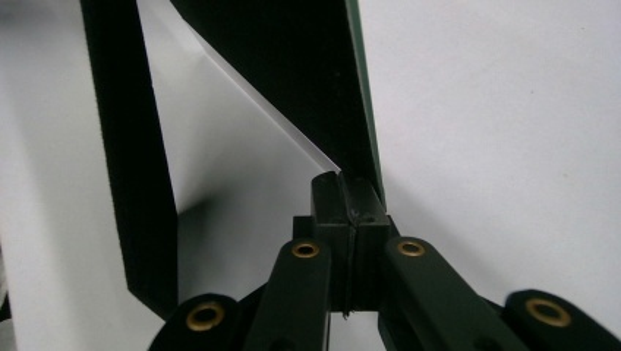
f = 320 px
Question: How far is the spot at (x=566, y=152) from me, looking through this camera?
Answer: 14.7 cm

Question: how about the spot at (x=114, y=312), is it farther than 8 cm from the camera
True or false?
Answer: true

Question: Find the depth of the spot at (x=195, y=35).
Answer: 21.2 cm

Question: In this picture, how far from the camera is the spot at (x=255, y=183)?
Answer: 14.8 cm

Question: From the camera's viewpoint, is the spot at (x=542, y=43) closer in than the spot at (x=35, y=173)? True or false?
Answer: false

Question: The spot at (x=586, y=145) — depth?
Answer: 14.8 cm

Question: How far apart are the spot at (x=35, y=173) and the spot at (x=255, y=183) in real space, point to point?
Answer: 11.5 cm

